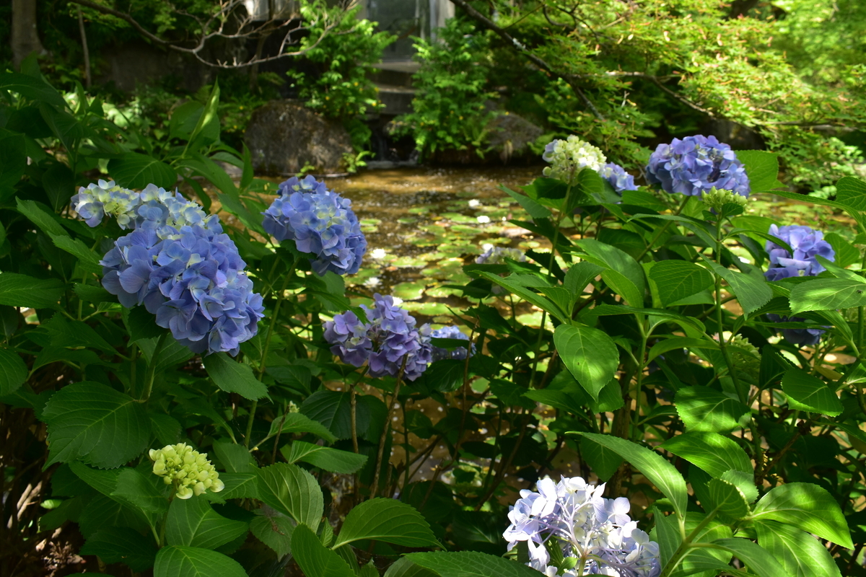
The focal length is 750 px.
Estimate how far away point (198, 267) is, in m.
0.831
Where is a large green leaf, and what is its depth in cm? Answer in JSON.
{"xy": [95, 425], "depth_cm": 85.5}
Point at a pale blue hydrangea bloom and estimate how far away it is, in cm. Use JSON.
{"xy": [175, 265], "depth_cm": 82.1}
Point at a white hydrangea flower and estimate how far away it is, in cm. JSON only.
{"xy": [185, 469], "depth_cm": 75.3}
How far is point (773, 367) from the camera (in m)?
1.057
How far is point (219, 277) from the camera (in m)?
0.845
